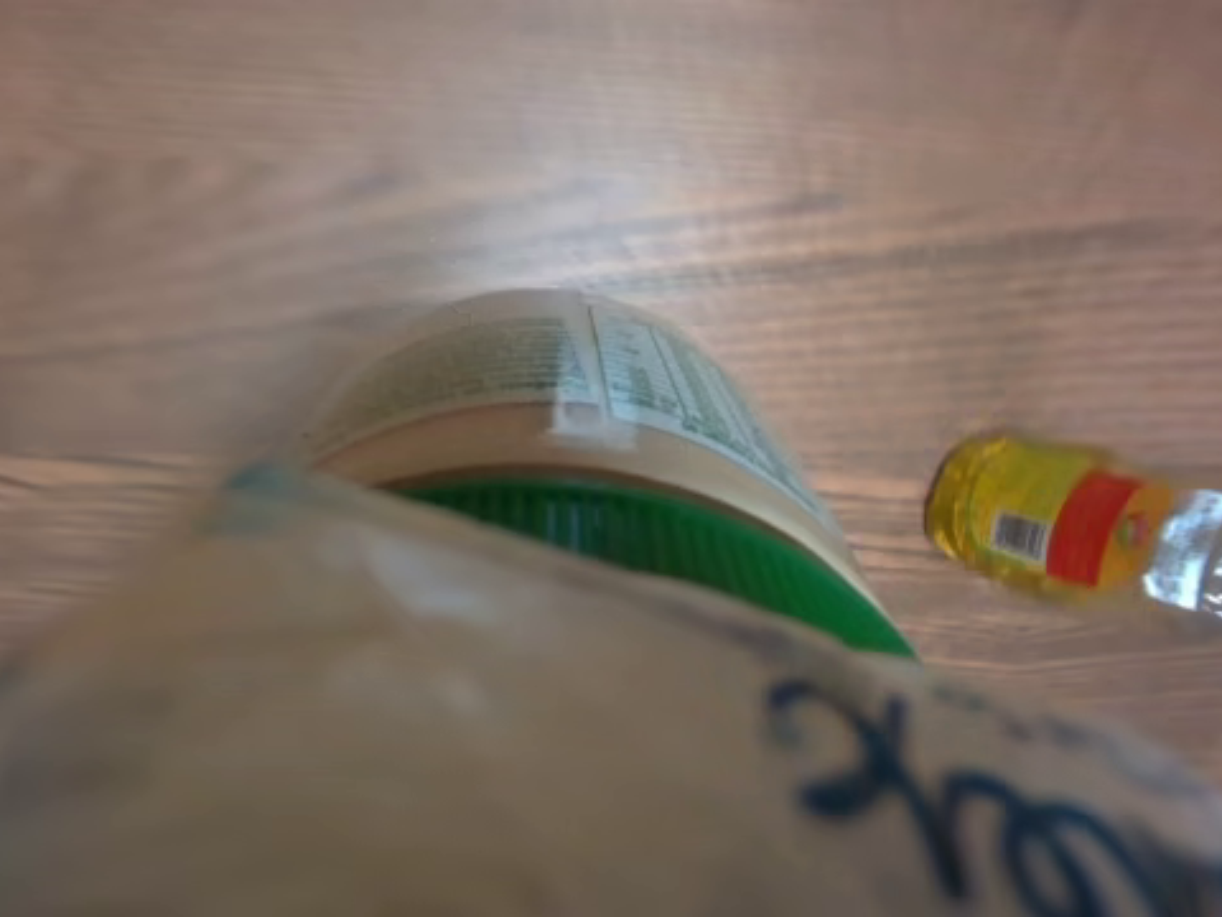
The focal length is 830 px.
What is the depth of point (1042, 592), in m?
0.328
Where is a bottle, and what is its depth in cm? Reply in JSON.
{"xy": [1108, 536], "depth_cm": 30.0}
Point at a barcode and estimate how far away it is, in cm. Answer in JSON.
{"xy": [1017, 533], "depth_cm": 33.2}
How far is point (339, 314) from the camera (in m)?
0.344
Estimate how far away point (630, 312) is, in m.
0.340
